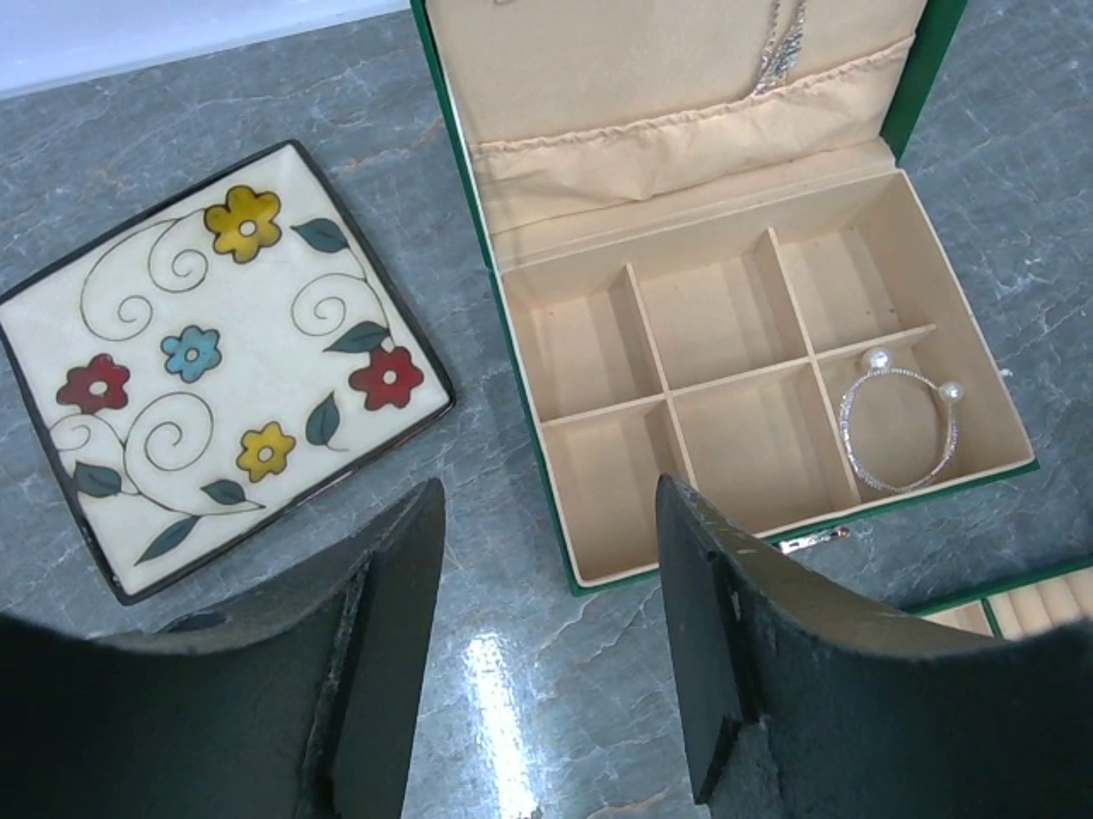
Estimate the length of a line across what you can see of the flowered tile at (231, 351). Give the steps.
Real span ~ 21.2 cm
Opposite edges: (52, 459), (375, 265)
Apparent span = sqrt((375 - 52)**2 + (459 - 265)**2) = 377 px
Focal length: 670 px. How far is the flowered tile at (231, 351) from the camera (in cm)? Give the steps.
Distance from the camera = focal length * real span / apparent span = 670 * 21.2 / 377 = 37.7 cm
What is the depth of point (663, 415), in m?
0.363
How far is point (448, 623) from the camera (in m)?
0.360
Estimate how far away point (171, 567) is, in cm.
35.7
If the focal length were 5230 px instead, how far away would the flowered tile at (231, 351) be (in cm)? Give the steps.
Distance from the camera = focal length * real span / apparent span = 5230 * 21.2 / 377 = 294.1 cm
